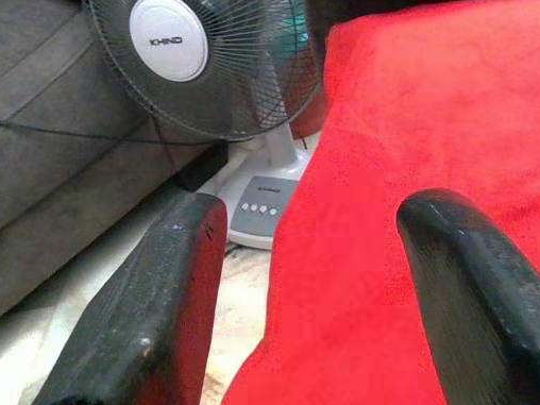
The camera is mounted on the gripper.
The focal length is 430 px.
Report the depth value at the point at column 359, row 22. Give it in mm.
~306 mm
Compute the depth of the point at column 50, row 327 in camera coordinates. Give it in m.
~0.740 m
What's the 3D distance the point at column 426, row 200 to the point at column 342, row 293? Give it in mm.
~180 mm
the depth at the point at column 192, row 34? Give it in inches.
~18.3 in
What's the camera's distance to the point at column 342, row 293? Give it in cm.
~26.5 cm
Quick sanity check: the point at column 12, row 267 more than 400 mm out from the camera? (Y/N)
Y
